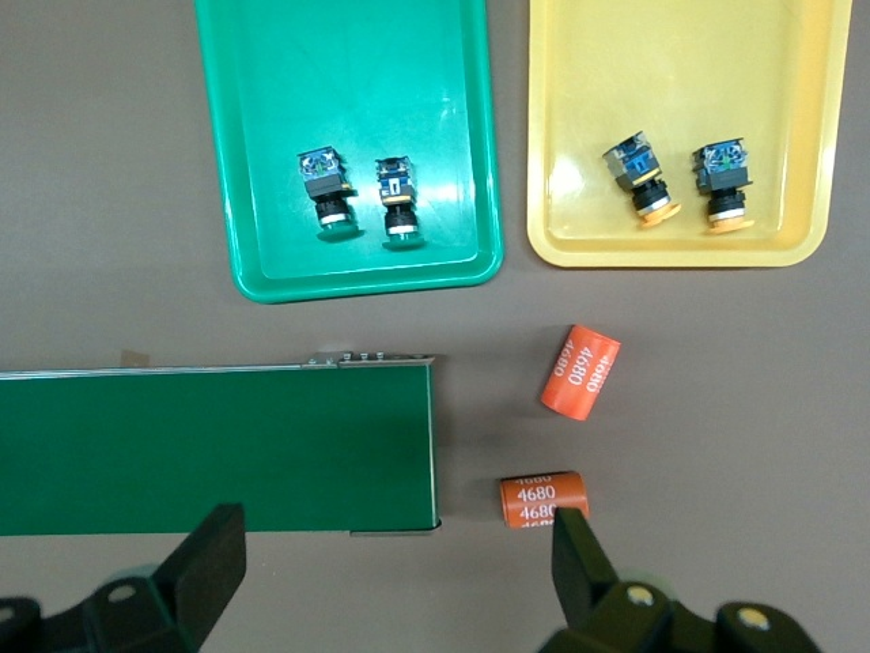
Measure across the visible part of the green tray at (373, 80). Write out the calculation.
Real size: about 25.1 cm
Opposite edges: (216, 153), (493, 132)
Size in pixels = sqrt((493 - 216)^2 + (153 - 132)^2) = 278 px
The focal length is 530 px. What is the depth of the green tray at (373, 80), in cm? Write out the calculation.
Depth = focal length * real size / size in pixels = 530 * 25.1 / 278 = 47.9 cm
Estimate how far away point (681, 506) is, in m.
0.528
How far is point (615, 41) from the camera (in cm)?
46.9
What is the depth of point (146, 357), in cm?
52.9
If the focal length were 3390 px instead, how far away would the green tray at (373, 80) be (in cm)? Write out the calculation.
Depth = focal length * real size / size in pixels = 3390 * 25.1 / 278 = 306.1 cm
